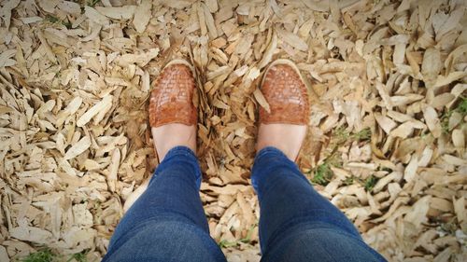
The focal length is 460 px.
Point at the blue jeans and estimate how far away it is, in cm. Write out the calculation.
Pixel: (279, 216)
Endpoints: (128, 213), (352, 225)
Apparent size = sqrt((352 - 128)^2 + (225 - 213)^2) = 224 px
True size ≈ 34.0 cm
Depth = focal length * true size / apparent size = 460 * 34.0 / 224 = 69.8 cm
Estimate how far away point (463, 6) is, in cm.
87.9
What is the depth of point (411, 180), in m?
0.966
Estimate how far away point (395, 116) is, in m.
0.945
